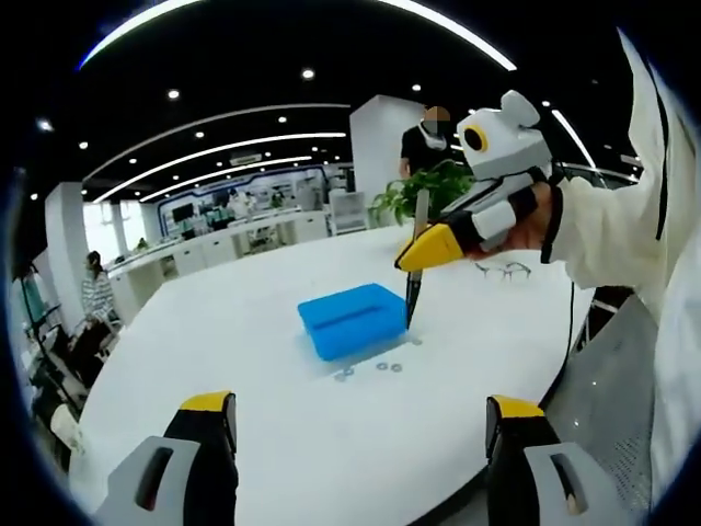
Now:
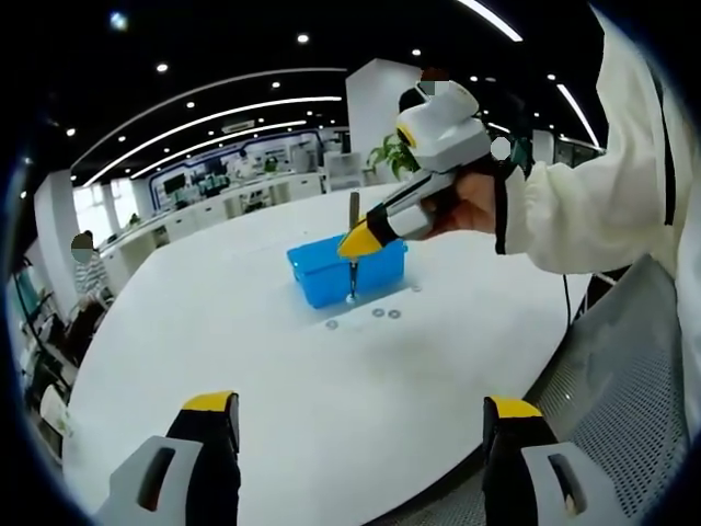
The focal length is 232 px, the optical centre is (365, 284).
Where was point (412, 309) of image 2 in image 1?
[415, 361]
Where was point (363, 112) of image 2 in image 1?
[366, 149]
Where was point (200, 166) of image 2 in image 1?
[208, 196]
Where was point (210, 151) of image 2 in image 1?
[218, 182]
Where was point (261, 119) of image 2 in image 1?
[268, 154]
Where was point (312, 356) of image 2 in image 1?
[323, 405]
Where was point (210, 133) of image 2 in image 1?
[219, 164]
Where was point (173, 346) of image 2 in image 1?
[190, 387]
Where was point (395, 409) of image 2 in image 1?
[397, 452]
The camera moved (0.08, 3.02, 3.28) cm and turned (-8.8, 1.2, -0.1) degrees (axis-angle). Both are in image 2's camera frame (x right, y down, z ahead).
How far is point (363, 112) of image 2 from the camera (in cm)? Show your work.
Same point in image 1: (366, 149)
Lens distortion: too large to triangulate
Estimated depth ≈ 285.8 cm
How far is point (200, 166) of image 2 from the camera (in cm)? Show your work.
Same point in image 1: (208, 196)
Lens distortion: too large to triangulate
Estimated depth ≈ 387.2 cm
